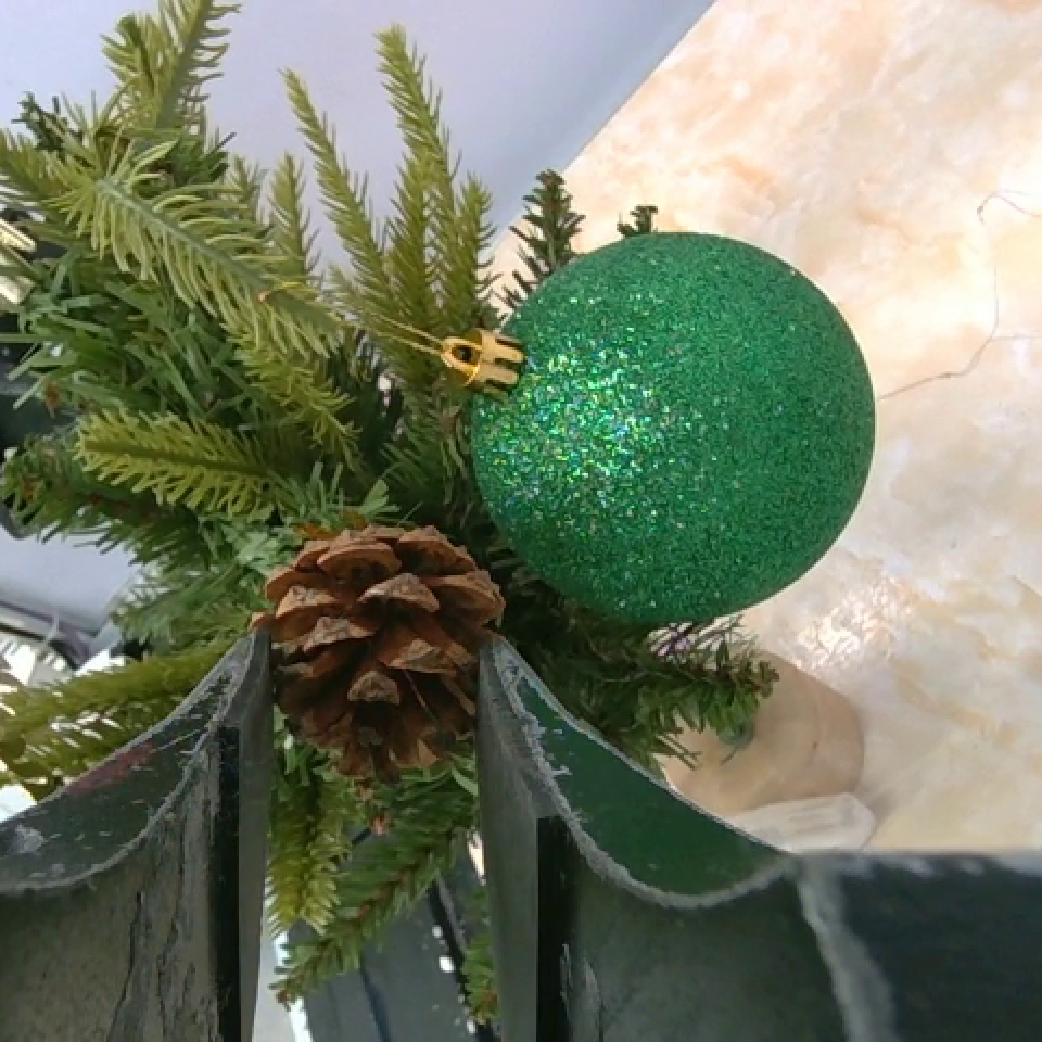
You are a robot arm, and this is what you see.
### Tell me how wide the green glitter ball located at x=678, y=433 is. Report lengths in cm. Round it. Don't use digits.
Seven centimetres

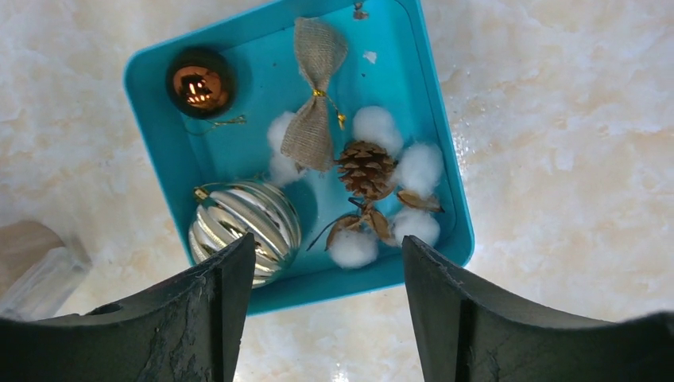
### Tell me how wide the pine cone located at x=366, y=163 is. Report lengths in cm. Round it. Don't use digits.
Four centimetres

